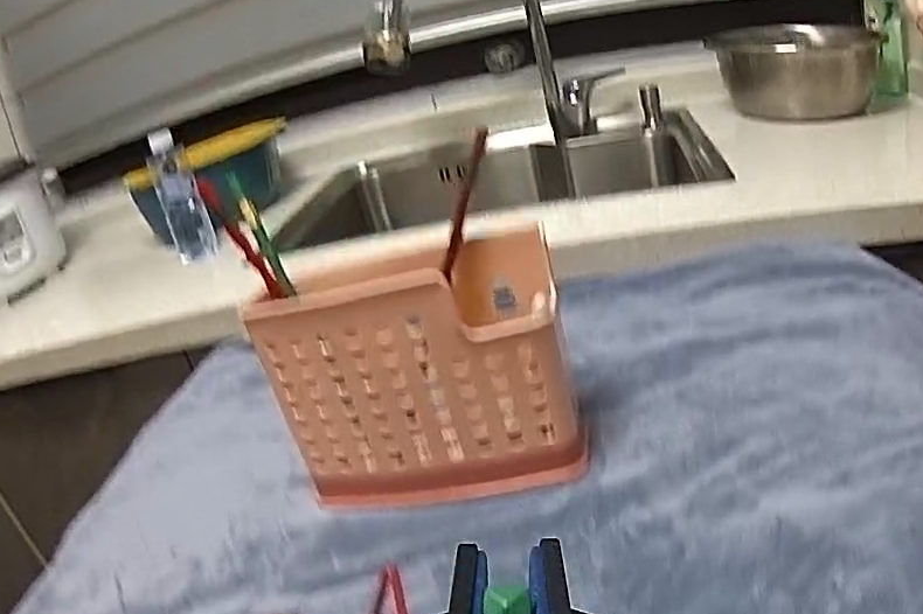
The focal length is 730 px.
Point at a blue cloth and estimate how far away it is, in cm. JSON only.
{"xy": [856, 539], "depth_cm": 33.1}
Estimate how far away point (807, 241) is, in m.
0.62
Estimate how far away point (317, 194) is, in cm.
106.5
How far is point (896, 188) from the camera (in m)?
0.63
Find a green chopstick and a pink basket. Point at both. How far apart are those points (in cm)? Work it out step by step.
Green chopstick: pixel (506, 609), depth ~ 11.3 cm
Pink basket: pixel (424, 397), depth ~ 41.8 cm
Offset in the image plane ~ 5.8 cm
Depth offset = 41.8 - 11.3 = 30.5 cm
Straight-line distance = sqrt(offset in the image plane**2 + depth offset**2) = sqrt(5.8**2 + 30.5**2) = 31.0 cm
